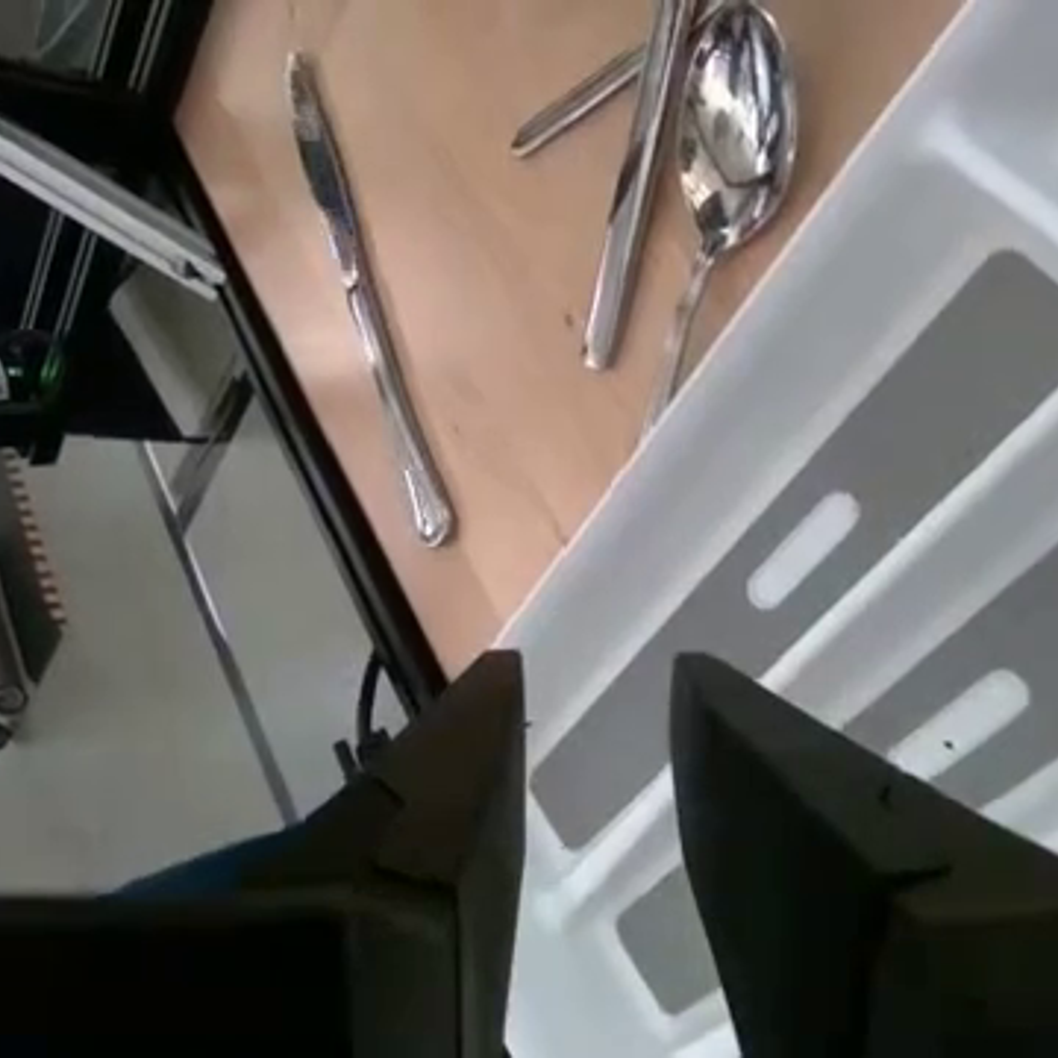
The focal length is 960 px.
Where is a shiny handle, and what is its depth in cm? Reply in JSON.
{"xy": [430, 504], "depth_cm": 37.7}
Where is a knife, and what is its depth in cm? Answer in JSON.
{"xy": [318, 148], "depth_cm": 41.6}
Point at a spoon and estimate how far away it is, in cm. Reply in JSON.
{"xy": [736, 157], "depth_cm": 25.7}
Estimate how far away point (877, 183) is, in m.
0.194
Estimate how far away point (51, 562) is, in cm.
301.4
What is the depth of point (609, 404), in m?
0.313
